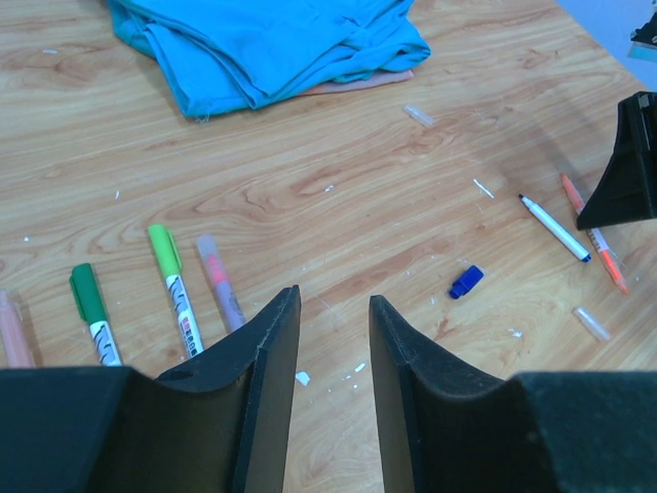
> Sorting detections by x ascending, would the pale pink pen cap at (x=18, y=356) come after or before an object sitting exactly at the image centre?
Before.
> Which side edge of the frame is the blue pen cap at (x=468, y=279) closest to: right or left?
Right.
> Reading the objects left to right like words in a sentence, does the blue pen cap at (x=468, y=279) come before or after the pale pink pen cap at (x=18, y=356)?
After.
